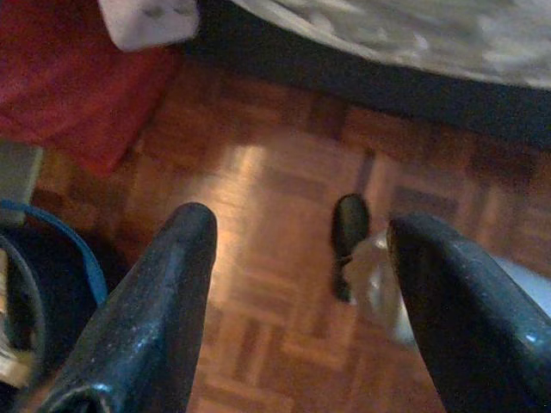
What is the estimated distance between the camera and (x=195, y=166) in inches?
26.55

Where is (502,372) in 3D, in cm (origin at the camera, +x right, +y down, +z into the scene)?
(3.6, 2.6, 5.6)

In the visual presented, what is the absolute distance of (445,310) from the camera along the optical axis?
72 millimetres

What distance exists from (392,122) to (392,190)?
12.9cm

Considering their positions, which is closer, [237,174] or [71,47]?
[71,47]

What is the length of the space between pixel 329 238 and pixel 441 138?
285 mm

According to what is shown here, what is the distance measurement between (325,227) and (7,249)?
1.573ft

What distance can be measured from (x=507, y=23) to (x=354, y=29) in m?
0.160

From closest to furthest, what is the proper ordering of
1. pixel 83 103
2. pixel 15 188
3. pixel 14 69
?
1. pixel 14 69
2. pixel 83 103
3. pixel 15 188

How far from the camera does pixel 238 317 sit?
2.202 feet

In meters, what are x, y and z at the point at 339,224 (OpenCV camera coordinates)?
(0.112, 0.027, 0.648)

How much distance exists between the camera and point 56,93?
44.6cm

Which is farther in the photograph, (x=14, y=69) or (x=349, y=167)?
(x=349, y=167)

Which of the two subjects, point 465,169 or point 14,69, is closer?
point 14,69

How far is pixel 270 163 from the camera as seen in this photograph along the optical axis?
0.668 metres

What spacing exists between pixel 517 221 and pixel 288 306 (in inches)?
18.14

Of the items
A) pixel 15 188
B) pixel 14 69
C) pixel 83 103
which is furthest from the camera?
pixel 15 188

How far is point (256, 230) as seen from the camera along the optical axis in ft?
2.194

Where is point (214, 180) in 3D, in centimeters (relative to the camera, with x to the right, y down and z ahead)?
(-12.3, -5.6, 67.2)

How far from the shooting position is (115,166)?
2.233 ft

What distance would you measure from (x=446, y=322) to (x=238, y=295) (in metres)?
0.626

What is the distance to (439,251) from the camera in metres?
0.075

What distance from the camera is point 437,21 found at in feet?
1.230
